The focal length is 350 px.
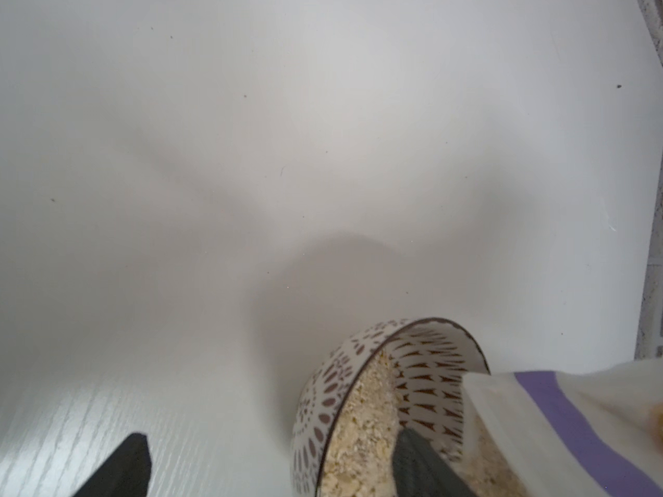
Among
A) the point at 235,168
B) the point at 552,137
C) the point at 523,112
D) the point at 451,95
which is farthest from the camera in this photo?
the point at 552,137

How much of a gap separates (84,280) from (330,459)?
0.13 meters

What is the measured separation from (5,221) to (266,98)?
0.365 feet

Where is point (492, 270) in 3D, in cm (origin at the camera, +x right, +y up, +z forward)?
(12.1, -1.6, 29.4)

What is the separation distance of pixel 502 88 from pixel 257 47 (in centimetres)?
22.0

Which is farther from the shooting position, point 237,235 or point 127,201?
point 237,235

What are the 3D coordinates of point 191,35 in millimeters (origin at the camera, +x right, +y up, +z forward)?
(-58, 82, 135)

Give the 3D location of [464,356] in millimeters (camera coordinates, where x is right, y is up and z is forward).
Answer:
(60, -47, 176)

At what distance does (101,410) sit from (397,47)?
23.1 cm

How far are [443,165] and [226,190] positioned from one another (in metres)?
0.16

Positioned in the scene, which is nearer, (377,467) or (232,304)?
(232,304)

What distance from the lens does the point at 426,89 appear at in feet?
0.77

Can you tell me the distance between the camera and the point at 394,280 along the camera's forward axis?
22.0 cm

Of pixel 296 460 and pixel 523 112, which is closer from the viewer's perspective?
pixel 296 460

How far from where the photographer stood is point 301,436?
134 millimetres

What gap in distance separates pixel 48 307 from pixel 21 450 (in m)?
0.05

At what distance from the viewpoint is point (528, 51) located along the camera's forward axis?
32.2cm

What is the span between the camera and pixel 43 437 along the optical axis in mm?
110

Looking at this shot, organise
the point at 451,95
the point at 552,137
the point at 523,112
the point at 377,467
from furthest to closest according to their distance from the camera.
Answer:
1. the point at 552,137
2. the point at 523,112
3. the point at 451,95
4. the point at 377,467

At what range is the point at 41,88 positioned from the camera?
10.3 cm

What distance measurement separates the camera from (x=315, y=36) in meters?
0.17

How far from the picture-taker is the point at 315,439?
0.12 m

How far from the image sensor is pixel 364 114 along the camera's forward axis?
19.9 cm
